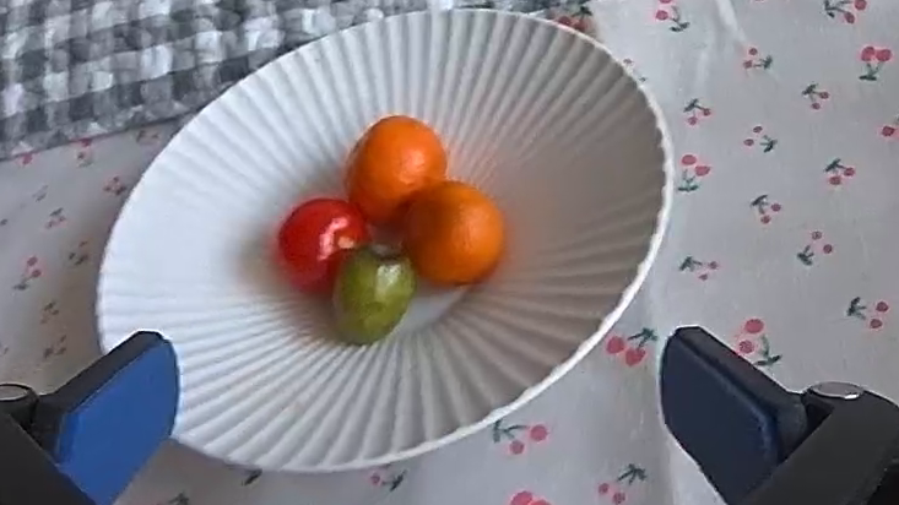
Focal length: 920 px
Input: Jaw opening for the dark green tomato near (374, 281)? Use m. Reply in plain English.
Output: Width-wise, the dark green tomato near (374, 281) comes in at 0.027 metres.
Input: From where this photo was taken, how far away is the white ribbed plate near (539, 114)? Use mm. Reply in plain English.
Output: From the viewpoint of this photo, the white ribbed plate near (539, 114) is 351 millimetres away.
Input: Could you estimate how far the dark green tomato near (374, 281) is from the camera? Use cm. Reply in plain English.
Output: The dark green tomato near (374, 281) is at a depth of 31.0 centimetres.
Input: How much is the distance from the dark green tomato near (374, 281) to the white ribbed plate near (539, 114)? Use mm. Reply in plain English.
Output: In the real scene, the dark green tomato near (374, 281) and the white ribbed plate near (539, 114) are separated by 94 millimetres, point to point.
